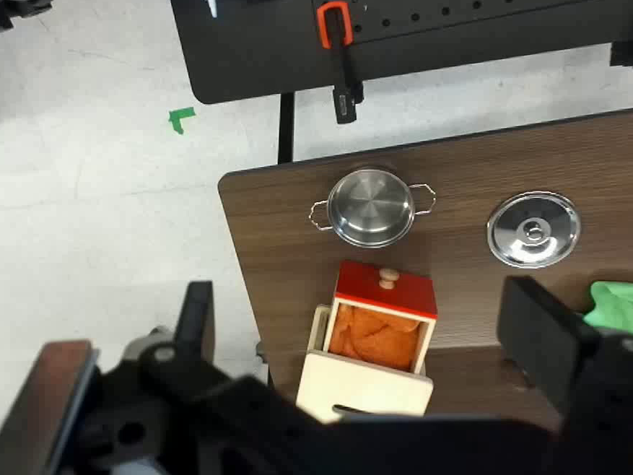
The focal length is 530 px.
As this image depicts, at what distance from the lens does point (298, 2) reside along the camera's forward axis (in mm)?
547

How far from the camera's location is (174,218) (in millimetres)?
1680

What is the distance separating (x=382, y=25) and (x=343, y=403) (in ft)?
1.45

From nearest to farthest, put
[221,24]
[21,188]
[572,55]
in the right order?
1. [221,24]
2. [572,55]
3. [21,188]

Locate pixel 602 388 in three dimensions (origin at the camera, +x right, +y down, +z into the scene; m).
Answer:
(0.052, 0.028, 0.101)

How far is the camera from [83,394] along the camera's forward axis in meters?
0.10

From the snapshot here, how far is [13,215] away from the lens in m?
1.77

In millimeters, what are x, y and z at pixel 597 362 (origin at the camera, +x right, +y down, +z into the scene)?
(60, 27, 120)

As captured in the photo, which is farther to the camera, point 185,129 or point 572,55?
point 185,129

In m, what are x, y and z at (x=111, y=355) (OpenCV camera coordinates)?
(-0.798, 0.460, 1.998)

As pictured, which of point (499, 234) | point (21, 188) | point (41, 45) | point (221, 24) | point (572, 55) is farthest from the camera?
point (21, 188)

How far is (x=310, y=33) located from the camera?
56.0 centimetres

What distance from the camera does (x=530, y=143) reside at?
61.6 cm

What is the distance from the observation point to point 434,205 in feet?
2.18

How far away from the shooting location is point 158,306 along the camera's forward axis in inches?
73.06

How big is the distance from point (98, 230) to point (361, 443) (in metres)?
1.82

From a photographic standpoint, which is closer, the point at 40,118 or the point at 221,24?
the point at 221,24

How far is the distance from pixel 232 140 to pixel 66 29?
0.56 meters

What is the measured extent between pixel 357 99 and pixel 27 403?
0.54 meters

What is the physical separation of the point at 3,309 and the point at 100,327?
41.8 centimetres

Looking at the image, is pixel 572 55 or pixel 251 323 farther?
pixel 251 323

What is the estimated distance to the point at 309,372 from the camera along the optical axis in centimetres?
66.2

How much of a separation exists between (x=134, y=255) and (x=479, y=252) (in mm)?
1368
